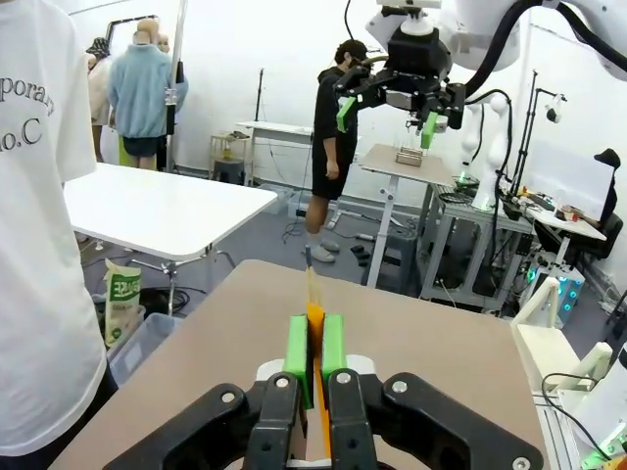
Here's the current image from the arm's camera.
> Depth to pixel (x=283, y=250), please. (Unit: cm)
Approx. 281 centimetres.
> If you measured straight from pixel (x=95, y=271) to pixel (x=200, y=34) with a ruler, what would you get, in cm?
Approx. 291 centimetres.
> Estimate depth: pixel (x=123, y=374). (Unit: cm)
Approx. 135 centimetres.
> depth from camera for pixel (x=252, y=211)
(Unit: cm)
Approx. 105 centimetres.
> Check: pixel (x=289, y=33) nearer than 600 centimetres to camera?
Yes.
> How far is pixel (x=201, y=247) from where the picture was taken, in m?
Approx. 0.80 metres.
